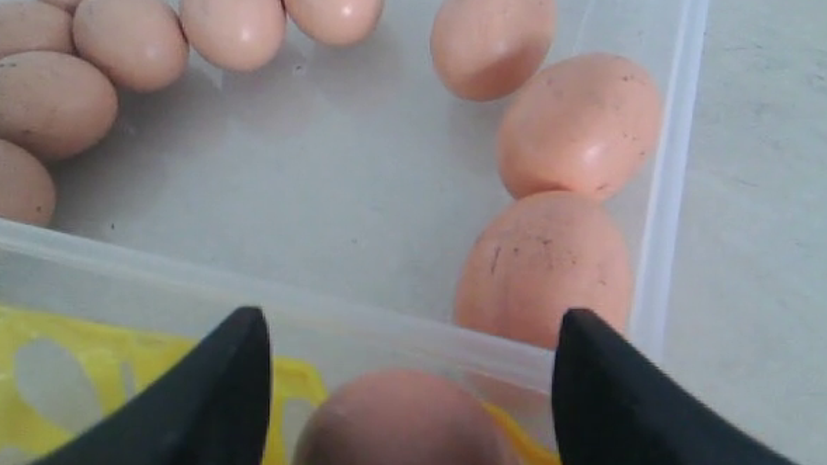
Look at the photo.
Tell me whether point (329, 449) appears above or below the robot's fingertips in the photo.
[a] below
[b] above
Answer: a
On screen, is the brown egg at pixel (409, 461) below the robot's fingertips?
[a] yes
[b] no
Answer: a
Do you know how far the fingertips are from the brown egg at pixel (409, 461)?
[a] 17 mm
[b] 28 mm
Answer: a
